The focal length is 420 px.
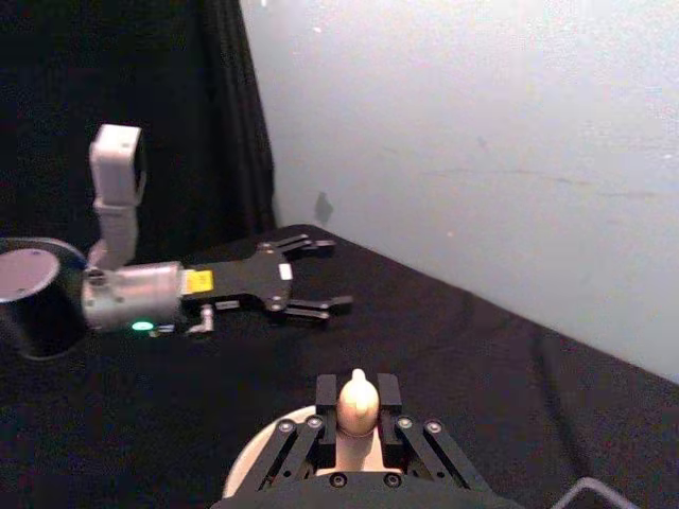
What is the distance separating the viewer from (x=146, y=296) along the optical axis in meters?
0.346

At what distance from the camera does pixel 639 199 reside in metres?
0.380

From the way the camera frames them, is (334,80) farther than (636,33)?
Yes

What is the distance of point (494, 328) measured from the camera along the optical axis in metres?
0.496

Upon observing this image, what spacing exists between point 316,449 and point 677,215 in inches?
15.39

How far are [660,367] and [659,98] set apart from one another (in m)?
0.254

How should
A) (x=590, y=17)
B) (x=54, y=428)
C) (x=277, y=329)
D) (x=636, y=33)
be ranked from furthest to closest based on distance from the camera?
(x=277, y=329)
(x=54, y=428)
(x=590, y=17)
(x=636, y=33)

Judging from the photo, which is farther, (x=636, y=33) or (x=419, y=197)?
(x=419, y=197)

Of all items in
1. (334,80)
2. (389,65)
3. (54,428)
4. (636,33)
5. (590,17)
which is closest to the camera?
(636,33)

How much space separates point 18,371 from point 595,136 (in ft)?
2.208

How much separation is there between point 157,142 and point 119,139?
70.4 cm

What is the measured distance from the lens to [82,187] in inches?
33.12

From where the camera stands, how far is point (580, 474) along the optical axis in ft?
1.029

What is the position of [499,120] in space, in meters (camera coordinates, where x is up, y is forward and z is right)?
(0.153, 0.471, 0.184)

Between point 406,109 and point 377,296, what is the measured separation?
0.266 metres

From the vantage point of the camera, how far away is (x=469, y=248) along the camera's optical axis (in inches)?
22.28

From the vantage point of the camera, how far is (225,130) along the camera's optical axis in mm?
949

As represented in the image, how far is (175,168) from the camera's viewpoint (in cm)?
93.5

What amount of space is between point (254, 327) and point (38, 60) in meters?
0.647

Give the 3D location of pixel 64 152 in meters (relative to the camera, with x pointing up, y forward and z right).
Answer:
(0.200, 0.806, -0.532)

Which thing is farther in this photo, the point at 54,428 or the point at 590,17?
the point at 54,428

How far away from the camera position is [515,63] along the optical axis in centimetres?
43.6

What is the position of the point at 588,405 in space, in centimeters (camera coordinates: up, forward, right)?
(-13.6, 37.4, 22.7)
